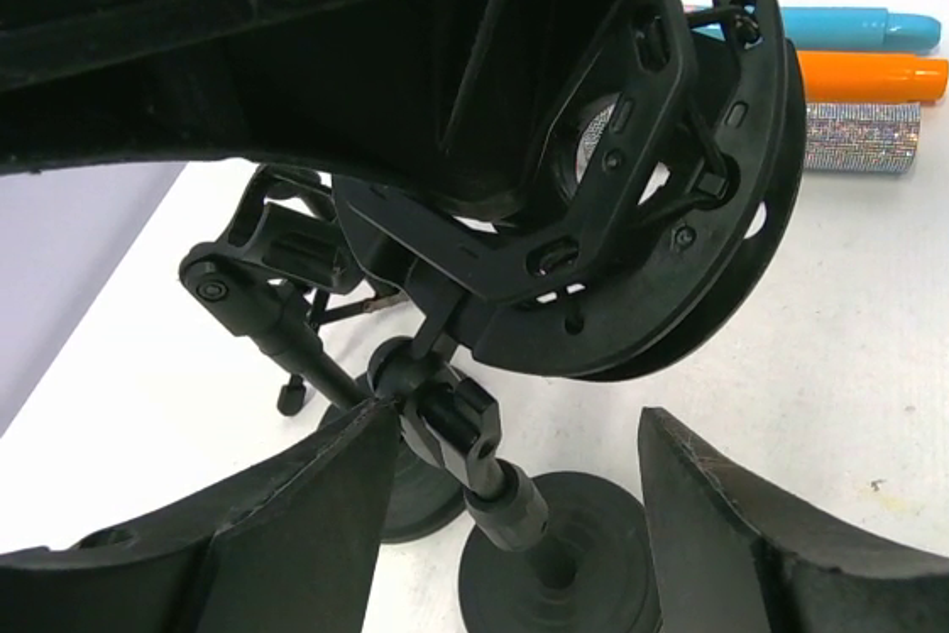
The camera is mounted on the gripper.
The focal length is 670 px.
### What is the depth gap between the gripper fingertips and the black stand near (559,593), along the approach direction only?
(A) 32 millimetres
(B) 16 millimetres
(A) 32 millimetres

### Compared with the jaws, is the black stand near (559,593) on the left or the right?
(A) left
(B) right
(B) right

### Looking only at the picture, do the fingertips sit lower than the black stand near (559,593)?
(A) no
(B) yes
(A) no

